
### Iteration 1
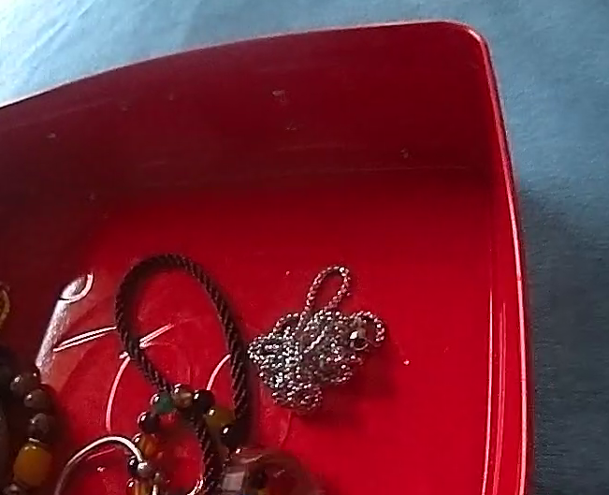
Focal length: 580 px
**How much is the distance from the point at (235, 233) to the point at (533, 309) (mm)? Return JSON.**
{"answer_mm": 116}

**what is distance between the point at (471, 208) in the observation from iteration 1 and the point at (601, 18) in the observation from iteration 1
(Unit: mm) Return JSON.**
{"answer_mm": 149}

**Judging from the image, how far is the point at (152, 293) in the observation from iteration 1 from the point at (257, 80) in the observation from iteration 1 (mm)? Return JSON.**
{"answer_mm": 92}


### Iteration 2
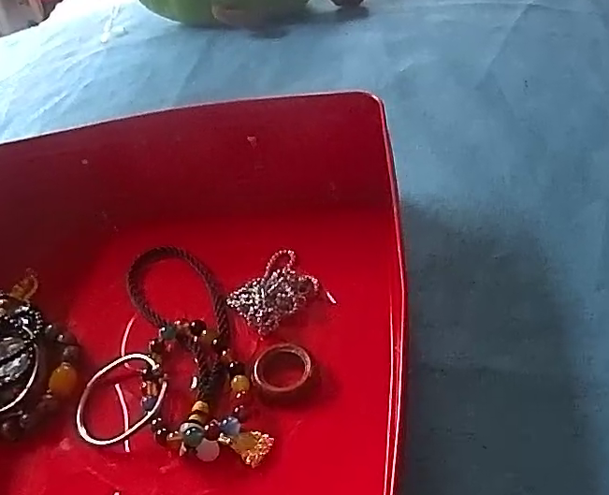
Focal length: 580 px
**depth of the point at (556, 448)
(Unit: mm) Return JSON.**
{"answer_mm": 215}

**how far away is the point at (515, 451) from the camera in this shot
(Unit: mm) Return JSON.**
{"answer_mm": 216}

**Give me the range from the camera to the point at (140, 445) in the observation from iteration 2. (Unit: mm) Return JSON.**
{"answer_mm": 236}

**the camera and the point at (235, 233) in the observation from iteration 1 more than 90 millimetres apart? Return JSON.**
{"answer": true}

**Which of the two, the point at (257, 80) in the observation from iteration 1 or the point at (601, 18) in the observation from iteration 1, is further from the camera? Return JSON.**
{"answer": "point at (601, 18) in the observation from iteration 1"}

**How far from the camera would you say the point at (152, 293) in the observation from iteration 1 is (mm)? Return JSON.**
{"answer_mm": 221}

